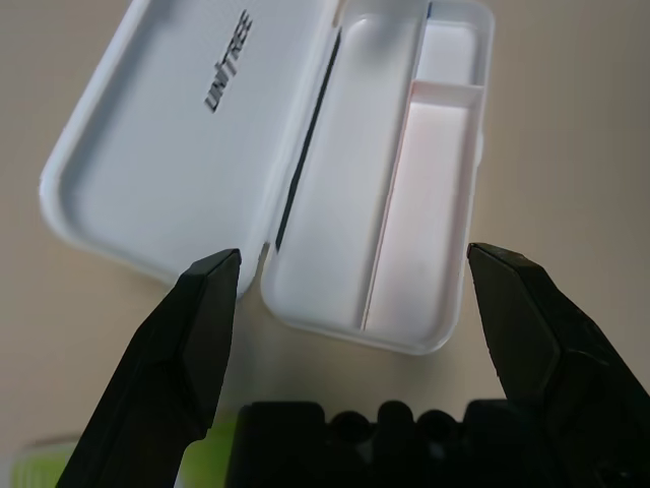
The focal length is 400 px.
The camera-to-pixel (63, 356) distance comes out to 7.2 inches.
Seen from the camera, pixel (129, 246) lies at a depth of 5.3 inches.
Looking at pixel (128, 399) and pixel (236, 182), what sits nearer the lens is pixel (128, 399).
